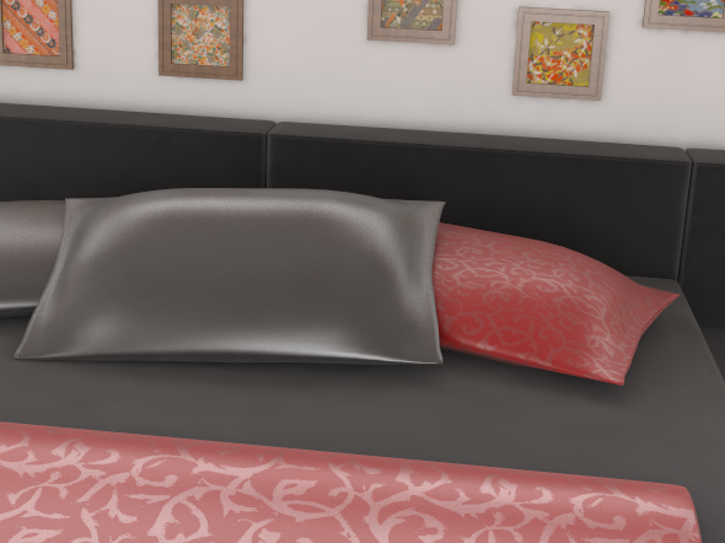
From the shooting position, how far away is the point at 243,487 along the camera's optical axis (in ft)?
4.63

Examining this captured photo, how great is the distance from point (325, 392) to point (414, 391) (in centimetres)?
15

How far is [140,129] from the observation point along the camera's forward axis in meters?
2.41

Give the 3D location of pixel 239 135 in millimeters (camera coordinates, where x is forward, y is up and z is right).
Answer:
(2390, 299, -272)

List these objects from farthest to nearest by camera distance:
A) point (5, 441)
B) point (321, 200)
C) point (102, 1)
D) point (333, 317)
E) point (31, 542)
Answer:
point (102, 1)
point (321, 200)
point (333, 317)
point (5, 441)
point (31, 542)

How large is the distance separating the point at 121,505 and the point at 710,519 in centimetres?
76

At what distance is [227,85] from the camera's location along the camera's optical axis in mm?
2547

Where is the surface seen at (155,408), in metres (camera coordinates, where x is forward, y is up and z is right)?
(1.69, -0.21, -0.32)

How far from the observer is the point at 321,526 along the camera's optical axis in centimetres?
135

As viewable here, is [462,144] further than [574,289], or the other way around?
[462,144]

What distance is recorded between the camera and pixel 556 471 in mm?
1557

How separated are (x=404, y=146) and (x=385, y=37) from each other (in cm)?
28

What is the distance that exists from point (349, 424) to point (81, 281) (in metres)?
0.55

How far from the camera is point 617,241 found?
236 centimetres

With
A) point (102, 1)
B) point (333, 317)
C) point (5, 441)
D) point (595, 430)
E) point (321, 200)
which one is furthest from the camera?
point (102, 1)

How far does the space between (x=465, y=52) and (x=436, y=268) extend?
69 cm

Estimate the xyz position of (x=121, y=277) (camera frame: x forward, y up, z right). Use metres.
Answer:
(1.86, -0.01, -0.41)

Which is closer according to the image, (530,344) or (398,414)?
(398,414)

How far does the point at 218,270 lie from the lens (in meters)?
1.85

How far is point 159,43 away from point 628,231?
116 centimetres

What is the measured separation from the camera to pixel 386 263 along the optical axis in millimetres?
1884

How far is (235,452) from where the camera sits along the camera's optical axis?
1.49 meters
